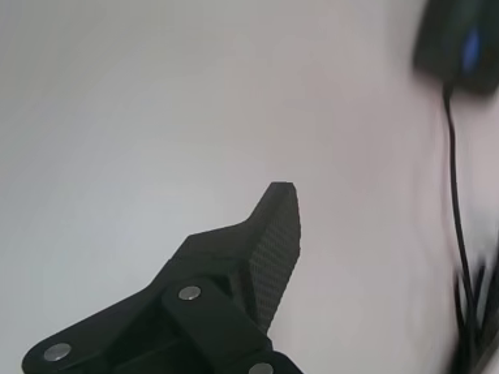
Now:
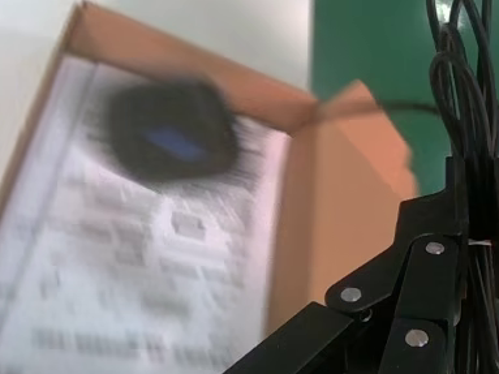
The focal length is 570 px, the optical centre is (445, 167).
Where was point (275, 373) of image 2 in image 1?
on the gripper
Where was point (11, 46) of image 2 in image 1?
out of view
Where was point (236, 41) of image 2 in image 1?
out of view
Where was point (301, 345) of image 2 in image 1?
on the gripper
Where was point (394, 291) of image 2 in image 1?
on the gripper
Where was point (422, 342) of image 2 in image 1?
on the gripper
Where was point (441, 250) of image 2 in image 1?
on the gripper
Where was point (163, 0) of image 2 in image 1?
out of view
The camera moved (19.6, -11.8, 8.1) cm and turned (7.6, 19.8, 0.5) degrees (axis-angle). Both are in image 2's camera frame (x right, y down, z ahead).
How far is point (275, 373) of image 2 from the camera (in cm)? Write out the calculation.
Match in image 1: it moves with the camera, so can't triangulate
Depth ~ 8.2 cm
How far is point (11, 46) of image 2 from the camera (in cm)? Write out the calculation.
Match in image 1: out of view, so can't triangulate
Depth ~ 36.3 cm
